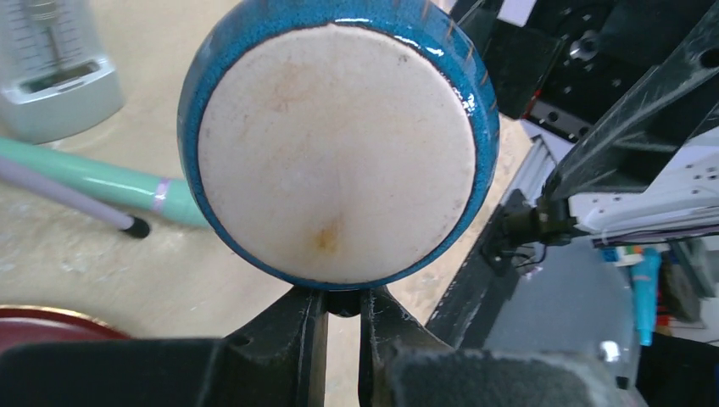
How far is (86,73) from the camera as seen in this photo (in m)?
0.30

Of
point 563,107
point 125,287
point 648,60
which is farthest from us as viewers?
point 125,287

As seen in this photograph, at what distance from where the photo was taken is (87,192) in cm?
31.7

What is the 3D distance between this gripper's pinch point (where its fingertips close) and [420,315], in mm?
424

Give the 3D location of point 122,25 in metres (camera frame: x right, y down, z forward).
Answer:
(-0.261, -0.194, 0.387)

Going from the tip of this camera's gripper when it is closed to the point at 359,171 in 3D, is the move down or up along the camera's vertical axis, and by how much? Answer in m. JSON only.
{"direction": "up", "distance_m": 0.032}

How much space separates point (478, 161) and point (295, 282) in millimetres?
56

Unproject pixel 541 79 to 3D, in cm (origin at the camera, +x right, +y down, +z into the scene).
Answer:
(10.0, -7.3, 20.6)

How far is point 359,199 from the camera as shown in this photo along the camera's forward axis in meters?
0.08

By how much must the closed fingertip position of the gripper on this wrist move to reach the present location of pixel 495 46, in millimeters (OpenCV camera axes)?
(85, -119, 65)

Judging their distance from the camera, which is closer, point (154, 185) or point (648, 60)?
point (648, 60)

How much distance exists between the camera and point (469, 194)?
84 mm

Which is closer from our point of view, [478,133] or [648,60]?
[478,133]

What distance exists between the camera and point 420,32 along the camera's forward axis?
0.07 metres

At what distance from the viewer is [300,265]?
0.09m

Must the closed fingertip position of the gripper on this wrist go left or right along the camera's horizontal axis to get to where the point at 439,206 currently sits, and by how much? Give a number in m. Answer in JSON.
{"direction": "right", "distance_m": 0.025}

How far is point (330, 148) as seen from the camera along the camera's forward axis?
0.08 meters

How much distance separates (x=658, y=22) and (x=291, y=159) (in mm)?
194

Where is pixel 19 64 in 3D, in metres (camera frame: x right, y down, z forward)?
(-0.250, -0.102, 0.261)

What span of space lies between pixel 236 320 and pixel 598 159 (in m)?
0.36

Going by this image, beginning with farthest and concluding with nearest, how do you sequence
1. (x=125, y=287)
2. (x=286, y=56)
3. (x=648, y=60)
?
(x=125, y=287), (x=648, y=60), (x=286, y=56)

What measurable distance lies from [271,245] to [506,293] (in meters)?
0.65

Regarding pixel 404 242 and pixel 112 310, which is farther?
pixel 112 310

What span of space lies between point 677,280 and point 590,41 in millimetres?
1773

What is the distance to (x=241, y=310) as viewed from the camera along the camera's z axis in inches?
15.52

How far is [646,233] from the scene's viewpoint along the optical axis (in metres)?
0.81

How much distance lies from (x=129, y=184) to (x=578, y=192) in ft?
1.16
